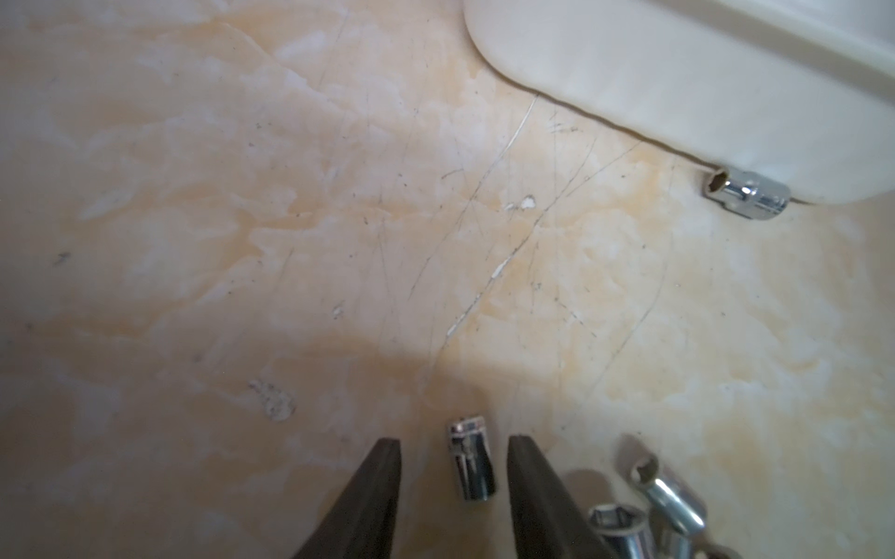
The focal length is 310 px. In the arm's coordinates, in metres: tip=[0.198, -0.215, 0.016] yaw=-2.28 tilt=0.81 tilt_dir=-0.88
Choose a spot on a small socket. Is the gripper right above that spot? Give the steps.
Small socket: pixel (471, 465)
Spot straight below the gripper: (449, 450)
Gap right in the image ≈ 0.007 m
Gap up in the image ≈ -0.003 m
Image right, in the arm's axes = (cos(yaw), sin(yaw)) = (cos(-2.28), sin(-2.28)) = (-0.651, -0.759)
Image up, in the arm's axes = (-sin(yaw), cos(yaw)) = (0.759, -0.651)
Move = gap right × image right + gap up × image up = 0.007 × (-0.651, -0.759) + (-0.003) × (0.759, -0.651) = (-0.007, -0.003) m
Target = tip + move = (0.198, -0.215) + (-0.007, -0.003) = (0.191, -0.218) m
Distance to move = √((-0.007)² + (-0.003)²) = 0.008 m
Lined up (within 0.02 m)? 0.008 < 0.02, so yes
